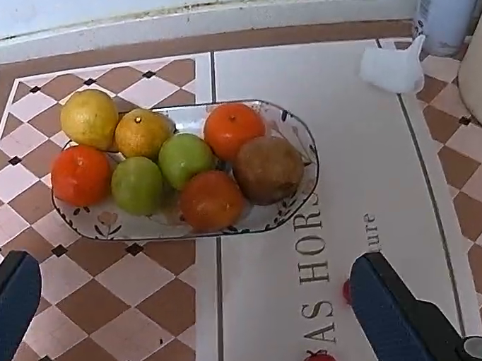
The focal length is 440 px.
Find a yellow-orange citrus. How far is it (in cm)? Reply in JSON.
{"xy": [142, 133], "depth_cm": 42.6}
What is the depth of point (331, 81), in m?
0.505
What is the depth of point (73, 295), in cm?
39.5
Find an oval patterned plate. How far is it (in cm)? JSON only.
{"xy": [268, 217], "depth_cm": 39.9}
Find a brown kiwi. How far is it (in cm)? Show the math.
Position in the image: (268, 169)
Endpoints: (242, 145), (294, 194)
Span in pixels = √((294 - 242)² + (194 - 145)²) = 71 px
Actual span ≈ 6.5 cm
Depth = focal length × actual span / span in pixels = 440 × 6.5 / 71 = 40.3 cm
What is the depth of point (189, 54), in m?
0.568
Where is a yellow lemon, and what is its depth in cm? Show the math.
Position in the image: (89, 119)
Endpoints: (85, 145), (94, 87)
Span in pixels = √((94 - 85)² + (145 - 87)²) = 59 px
Actual span ≈ 6.0 cm
Depth = focal length × actual span / span in pixels = 440 × 6.0 / 59 = 44.7 cm
